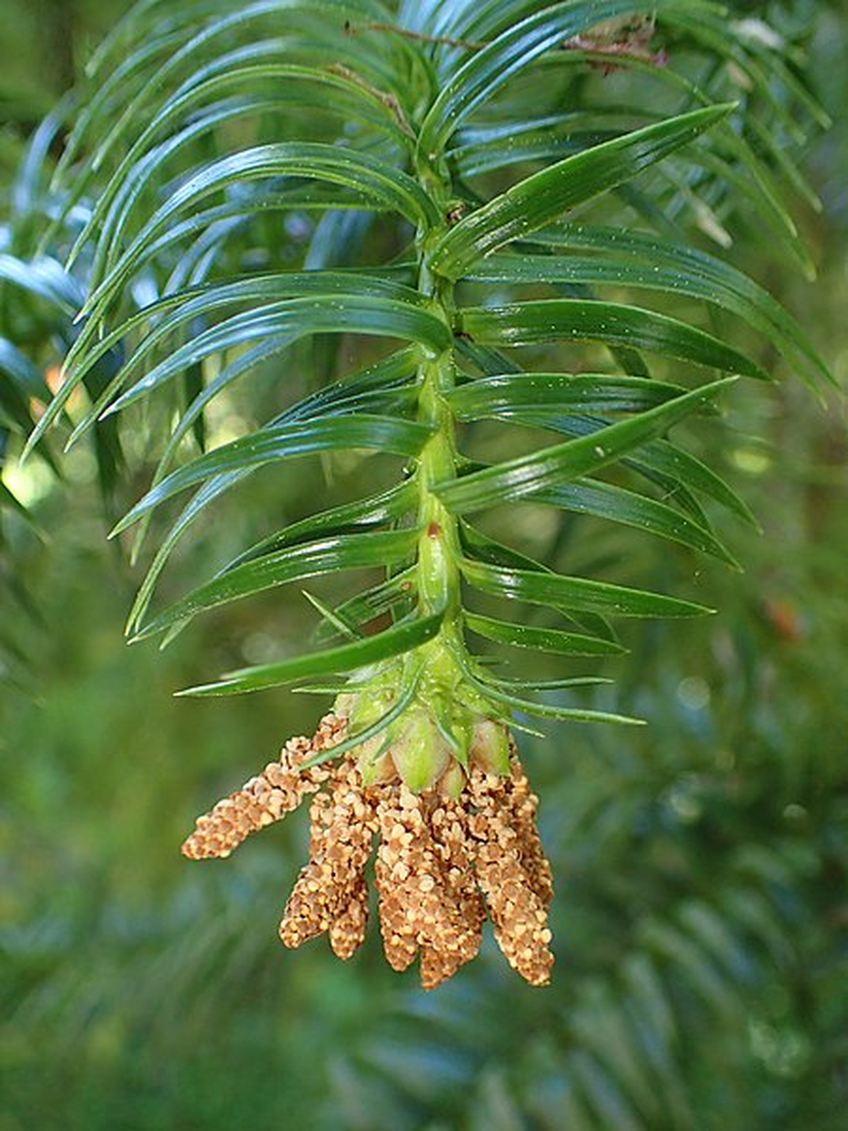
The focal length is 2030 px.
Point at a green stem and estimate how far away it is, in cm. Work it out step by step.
Position in the image: (440, 443)
Opposite edges: (428, 168), (436, 643)
Span in the image = √((436 - 428)² + (643 - 168)²) = 475 px
True span ≈ 5.1 cm
Distance from the camera = focal length · true span / span in the image = 2030 · 5.1 / 475 = 21.8 cm
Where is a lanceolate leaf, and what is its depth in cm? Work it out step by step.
Position in the image: (654, 278)
Opposite edges: (485, 259), (824, 364)
Span in the image = √((824 - 485)² + (364 - 259)²) = 355 px
True span ≈ 4.1 cm
Distance from the camera = focal length · true span / span in the image = 2030 · 4.1 / 355 = 23.4 cm
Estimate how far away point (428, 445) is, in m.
0.220
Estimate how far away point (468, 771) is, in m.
0.213
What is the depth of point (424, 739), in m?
0.210
